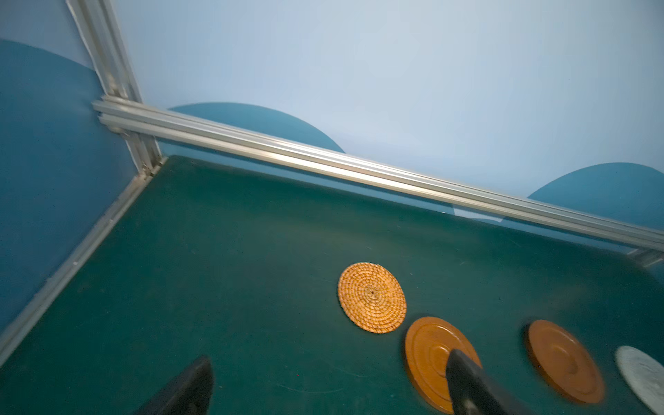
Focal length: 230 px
(1) What side-to-side motion aligns the claw with the wooden coaster located at [434, 338]?
A) 14.8 centimeters to the right B) 14.8 centimeters to the left
Solution: A
(2) What distance is the rattan coaster located at [372, 300] from the robot's fingertips?
A) 15.9 centimeters B) 25.3 centimeters C) 10.0 centimeters D) 40.1 centimeters
Solution: B
(3) If the hand keeps moving straight where it points, how far until the fingertips are level with the wooden coaster located at [434, 338]?
A) 15.6 centimeters B) 68.5 centimeters C) 143.5 centimeters D) 32.7 centimeters
Solution: A
